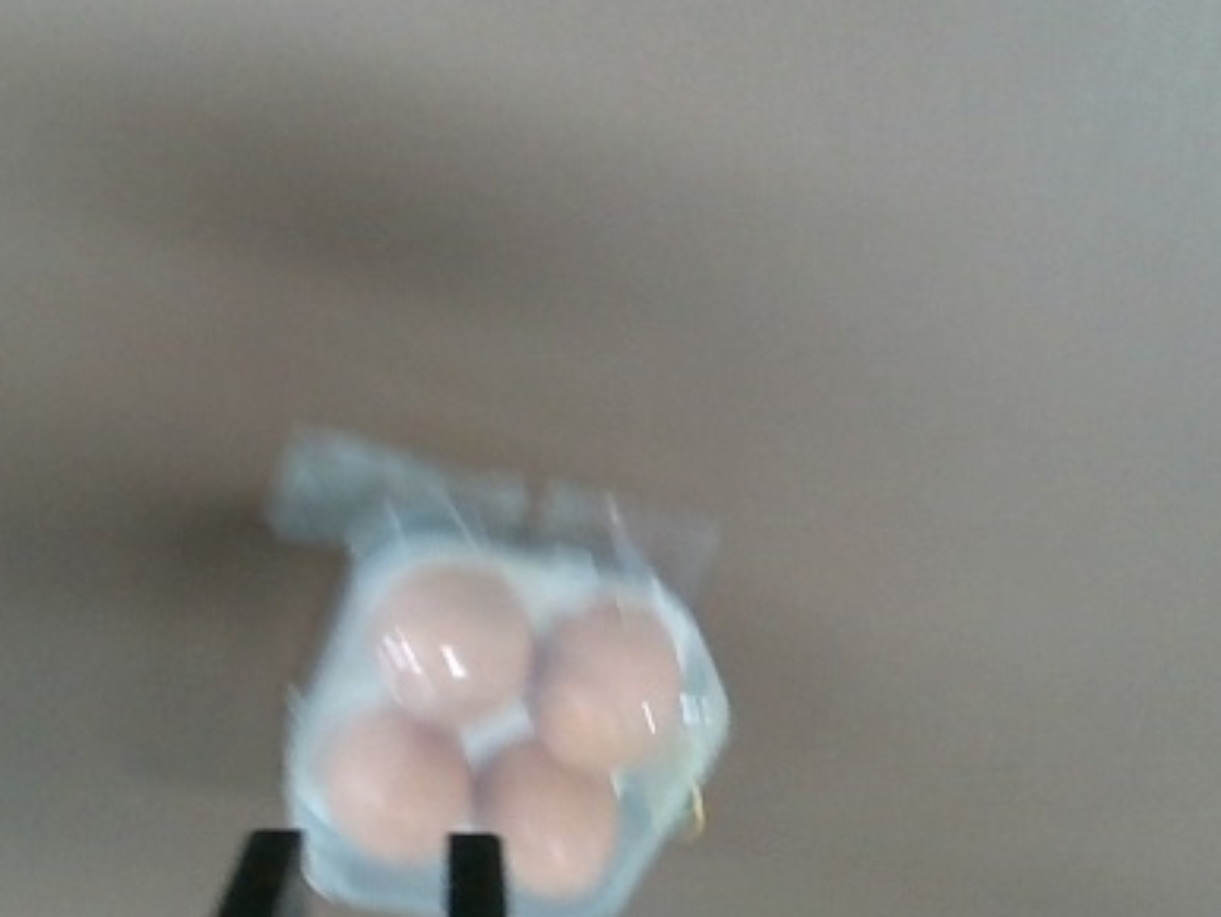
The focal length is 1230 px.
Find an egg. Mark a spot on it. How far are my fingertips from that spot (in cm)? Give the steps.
Where the fingertips would meet: pixel (372, 907), depth ≈ 16.4 cm
Egg: pixel (450, 633), depth ≈ 31.9 cm
Ahead = object depth − fingertip depth = 31.9 − 16.4 = 15.5 cm
Right of the fingertips ≈ 1.1 cm
Down from the fingertips ≈ -1.3 cm
Straight-line distance = √(ahead² + right² + down²) = √(15.5² + 1.1² + (-1.3)²) = 15.6 cm
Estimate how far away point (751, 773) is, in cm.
41.6
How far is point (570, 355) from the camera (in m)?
0.34
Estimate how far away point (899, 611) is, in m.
0.40
